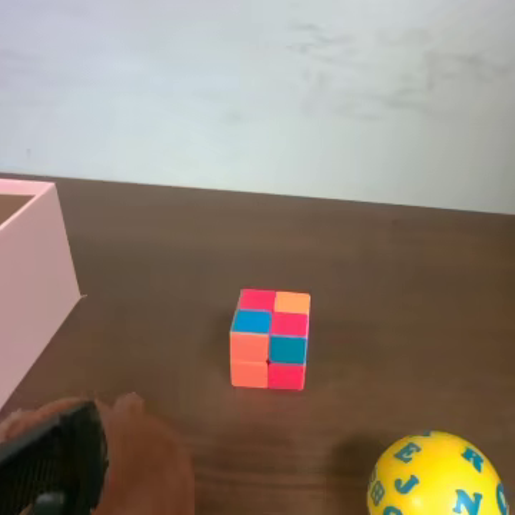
Held up as a printed transparency and seen from its printed side, which side of the yellow letter ball would the colour cube at column 269, row 329 be on, left or right?
left
If the camera moved only as far as the yellow letter ball is away, would it still fall short of the colour cube at column 269, row 329?
yes
Would a student be correct in claiming the camera is closer to the yellow letter ball than to the colour cube at column 269, row 329?
yes
Putting the yellow letter ball into the spot the colour cube at column 269, row 329 currently occupies means moving it which way in the image, right or left?
left
Sorting by position in the frame with the lowest in the image listed first, which of the yellow letter ball or the colour cube at column 269, row 329 comes first?
the yellow letter ball
